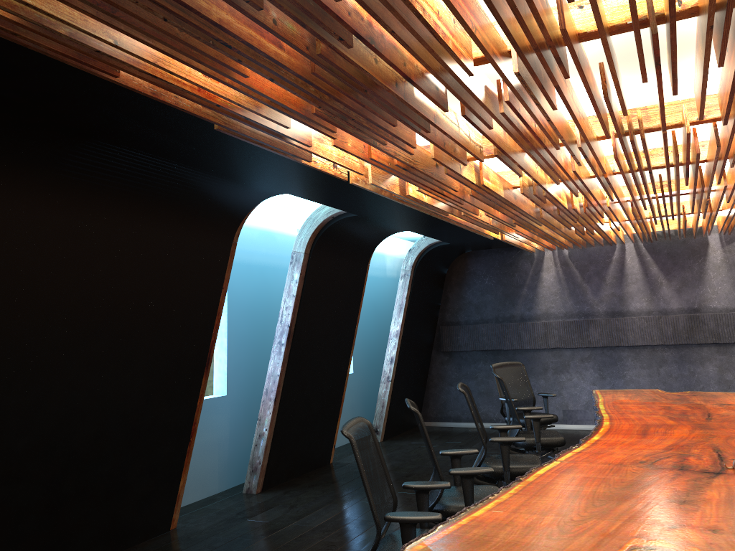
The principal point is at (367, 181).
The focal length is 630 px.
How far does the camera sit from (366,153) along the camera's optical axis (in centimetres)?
448

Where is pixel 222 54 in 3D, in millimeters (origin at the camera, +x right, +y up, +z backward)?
(-640, 556, -2771)

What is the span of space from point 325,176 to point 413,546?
10.5 feet

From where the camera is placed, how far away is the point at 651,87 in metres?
5.15

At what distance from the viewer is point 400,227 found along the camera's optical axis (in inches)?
328

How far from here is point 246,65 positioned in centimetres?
283

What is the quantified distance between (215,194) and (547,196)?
124 inches

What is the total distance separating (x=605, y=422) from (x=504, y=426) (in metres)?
0.90

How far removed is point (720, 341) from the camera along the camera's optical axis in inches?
378

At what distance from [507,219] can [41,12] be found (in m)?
6.09

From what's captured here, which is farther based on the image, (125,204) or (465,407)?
(465,407)

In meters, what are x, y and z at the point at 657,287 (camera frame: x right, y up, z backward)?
(4.66, -1.71, -10.13)

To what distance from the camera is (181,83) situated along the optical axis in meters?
3.03

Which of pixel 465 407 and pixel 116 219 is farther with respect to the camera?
pixel 465 407

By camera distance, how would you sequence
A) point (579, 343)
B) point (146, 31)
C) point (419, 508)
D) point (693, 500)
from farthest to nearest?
point (579, 343)
point (419, 508)
point (693, 500)
point (146, 31)

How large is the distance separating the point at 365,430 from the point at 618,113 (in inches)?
103

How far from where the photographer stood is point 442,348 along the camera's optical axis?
452 inches

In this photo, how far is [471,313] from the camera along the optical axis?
1137cm

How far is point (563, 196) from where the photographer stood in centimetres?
664

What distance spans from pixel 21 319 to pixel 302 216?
5630 millimetres

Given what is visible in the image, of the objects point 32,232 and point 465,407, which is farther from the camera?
point 465,407

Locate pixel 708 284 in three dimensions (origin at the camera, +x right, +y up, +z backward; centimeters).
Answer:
(532, -161, -983)

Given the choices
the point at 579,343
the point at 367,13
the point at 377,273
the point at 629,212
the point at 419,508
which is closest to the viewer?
the point at 367,13
